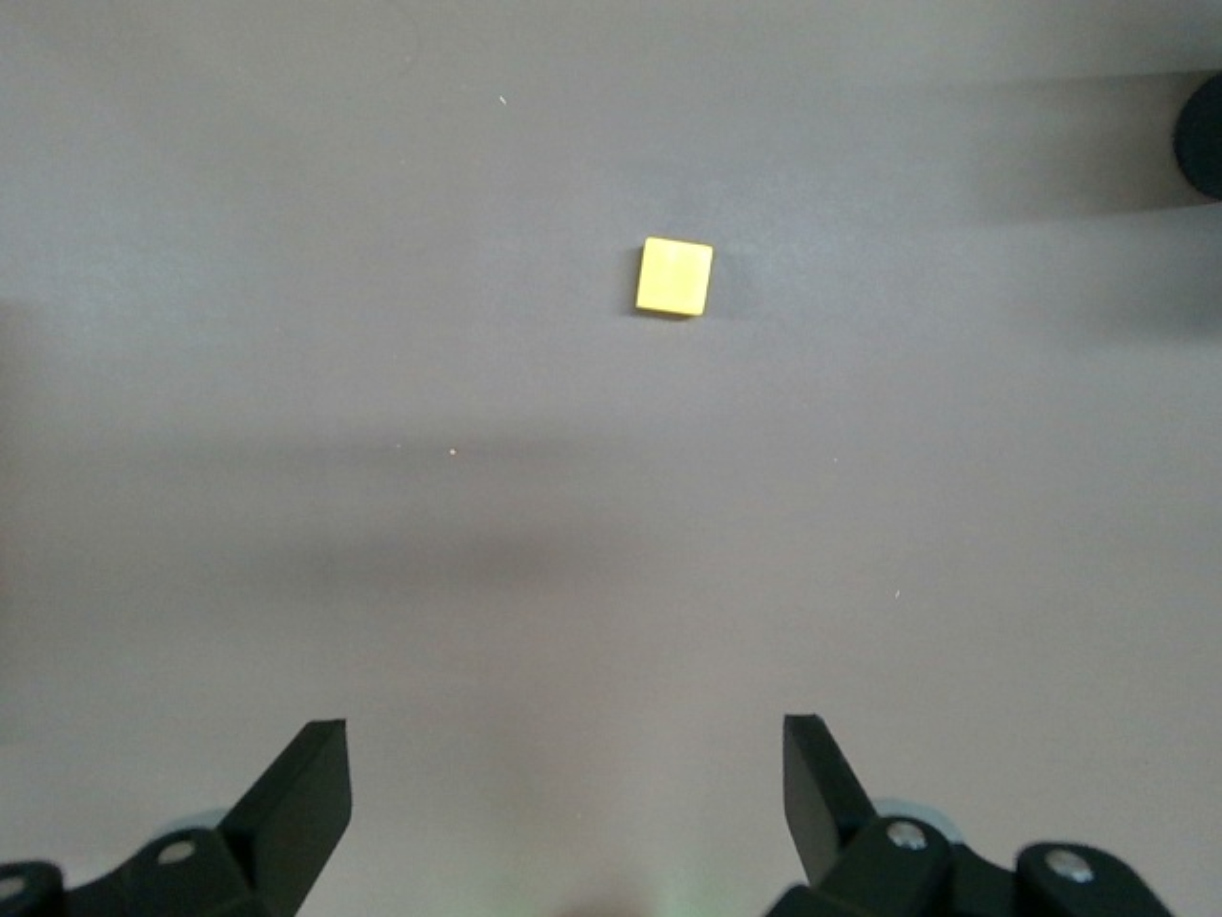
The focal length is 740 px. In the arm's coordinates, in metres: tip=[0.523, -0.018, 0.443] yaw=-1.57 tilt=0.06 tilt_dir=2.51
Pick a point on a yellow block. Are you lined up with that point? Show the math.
Yellow block: pixel (676, 268)
Going straight down, the gripper lands at: (615, 446)
Error right in the image: about 0.048 m
Error up in the image: about 0.139 m
Image right, in the arm's axes = (cos(yaw), sin(yaw)) = (cos(-1.57), sin(-1.57)) = (0.001, -1.000)
Image up, in the arm's axes = (-sin(yaw), cos(yaw)) = (1.000, 0.001)
Move = error right * image right + error up * image up = 0.048 * (0.001, -1.000) + 0.139 * (1.000, 0.001) = (0.139, -0.048) m
Goal = tip + move = (0.523, -0.018) + (0.139, -0.048) = (0.662, -0.066) m
Distance to move = sqrt(0.139^2 + (-0.048)^2) = 0.147 m
Lined up (within 0.02 m)? 0.147 >= 0.02, so no
